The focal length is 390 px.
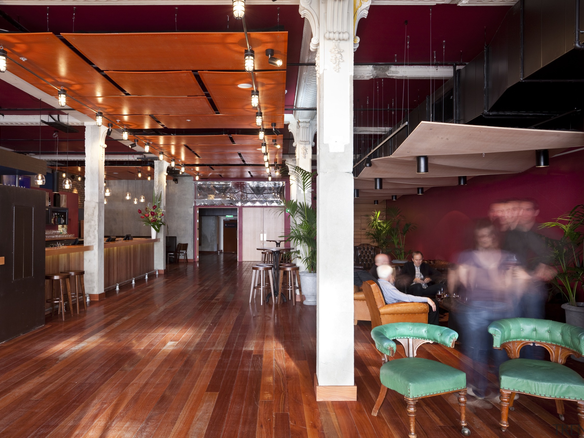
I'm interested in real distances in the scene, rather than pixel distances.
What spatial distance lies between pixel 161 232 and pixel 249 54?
946cm

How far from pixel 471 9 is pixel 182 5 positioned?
3216mm

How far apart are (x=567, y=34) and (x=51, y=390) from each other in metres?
5.24

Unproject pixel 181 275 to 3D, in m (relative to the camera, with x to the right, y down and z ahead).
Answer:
(-3.43, 1.75, 11.82)

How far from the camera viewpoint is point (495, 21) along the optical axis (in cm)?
465

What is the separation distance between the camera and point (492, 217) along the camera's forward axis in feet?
24.6

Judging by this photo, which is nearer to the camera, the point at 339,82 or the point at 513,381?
the point at 513,381

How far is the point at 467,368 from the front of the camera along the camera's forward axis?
4049 millimetres

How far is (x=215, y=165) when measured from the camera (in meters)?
13.3

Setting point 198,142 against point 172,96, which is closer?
point 172,96

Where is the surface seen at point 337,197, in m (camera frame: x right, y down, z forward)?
(0.40, -0.19, 3.47)

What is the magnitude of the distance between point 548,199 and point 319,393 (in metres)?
4.98

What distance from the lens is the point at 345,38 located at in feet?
11.5

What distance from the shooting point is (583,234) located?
4.70 metres

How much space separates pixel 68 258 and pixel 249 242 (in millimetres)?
10207

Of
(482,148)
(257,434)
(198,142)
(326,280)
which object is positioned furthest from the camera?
(198,142)

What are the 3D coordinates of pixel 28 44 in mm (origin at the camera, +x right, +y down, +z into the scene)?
(-2878, -1909, 4106)

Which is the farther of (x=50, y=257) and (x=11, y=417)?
(x=50, y=257)

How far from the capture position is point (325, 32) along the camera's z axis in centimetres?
352

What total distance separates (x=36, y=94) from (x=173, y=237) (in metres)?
11.1

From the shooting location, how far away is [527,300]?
364 centimetres

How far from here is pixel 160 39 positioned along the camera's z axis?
4.04 m

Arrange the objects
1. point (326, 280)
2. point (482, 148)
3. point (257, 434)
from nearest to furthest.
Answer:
point (257, 434), point (326, 280), point (482, 148)
